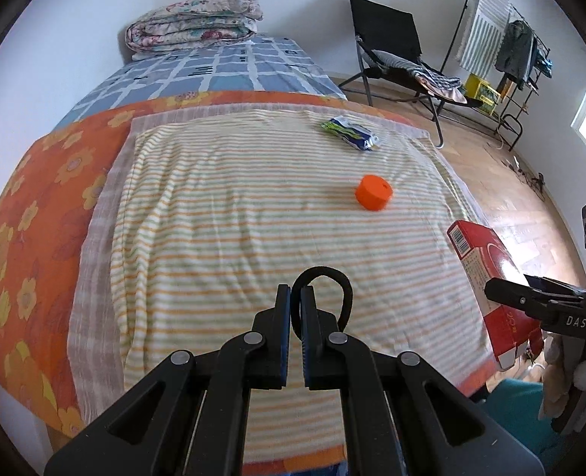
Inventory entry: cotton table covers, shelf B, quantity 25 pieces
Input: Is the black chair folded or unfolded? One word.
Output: Unfolded
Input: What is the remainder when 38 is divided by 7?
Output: The remainder is 3.
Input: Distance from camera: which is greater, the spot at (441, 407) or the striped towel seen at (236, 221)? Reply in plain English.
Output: The more distant is the striped towel seen at (236, 221).
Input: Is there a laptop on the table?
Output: No, there is no laptop on the table.
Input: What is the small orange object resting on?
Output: A striped cloth.
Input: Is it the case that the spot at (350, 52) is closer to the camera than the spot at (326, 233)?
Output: No.
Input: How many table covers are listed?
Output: 25 pieces
